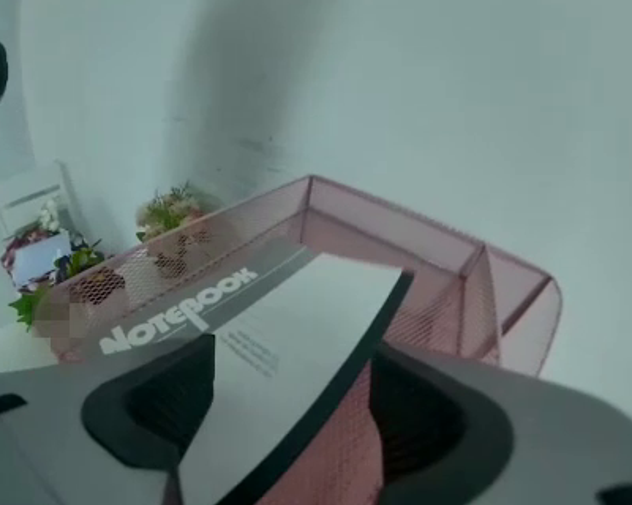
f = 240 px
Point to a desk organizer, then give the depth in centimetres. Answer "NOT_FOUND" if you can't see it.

x=487, y=284, 19.6 cm

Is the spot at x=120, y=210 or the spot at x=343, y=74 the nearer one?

The spot at x=343, y=74

